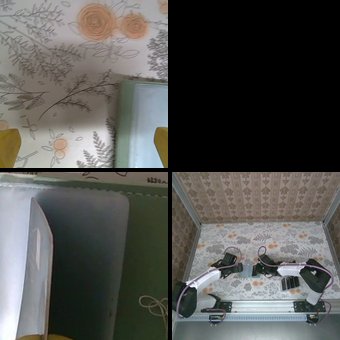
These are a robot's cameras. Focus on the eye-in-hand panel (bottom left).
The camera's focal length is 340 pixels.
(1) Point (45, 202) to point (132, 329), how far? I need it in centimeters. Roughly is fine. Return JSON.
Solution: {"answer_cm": 5}
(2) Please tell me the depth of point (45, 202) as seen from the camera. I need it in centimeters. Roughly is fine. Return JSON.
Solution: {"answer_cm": 12}
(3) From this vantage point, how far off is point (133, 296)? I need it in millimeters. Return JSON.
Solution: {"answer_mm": 111}
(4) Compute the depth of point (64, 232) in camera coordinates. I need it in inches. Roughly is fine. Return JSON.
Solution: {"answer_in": 4}
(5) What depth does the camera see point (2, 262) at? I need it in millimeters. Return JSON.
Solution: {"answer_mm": 130}
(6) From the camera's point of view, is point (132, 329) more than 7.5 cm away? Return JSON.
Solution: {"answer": true}
